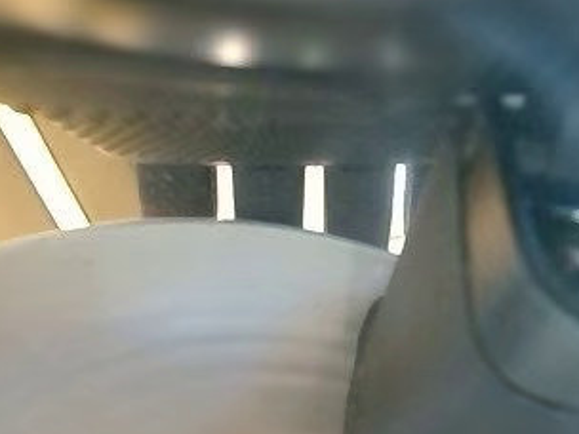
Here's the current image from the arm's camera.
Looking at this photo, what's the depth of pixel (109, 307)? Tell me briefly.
Pixel (109, 307) has a depth from the camera of 85 mm.
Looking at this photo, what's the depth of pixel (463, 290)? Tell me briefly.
Pixel (463, 290) has a depth from the camera of 49 mm.
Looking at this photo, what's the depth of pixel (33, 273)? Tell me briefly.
Pixel (33, 273) has a depth from the camera of 84 mm.
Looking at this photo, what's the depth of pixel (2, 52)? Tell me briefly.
Pixel (2, 52) has a depth from the camera of 66 mm.
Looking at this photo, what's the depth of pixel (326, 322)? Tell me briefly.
Pixel (326, 322) has a depth from the camera of 82 mm.
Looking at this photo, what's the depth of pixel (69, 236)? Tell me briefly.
Pixel (69, 236) has a depth from the camera of 87 mm.
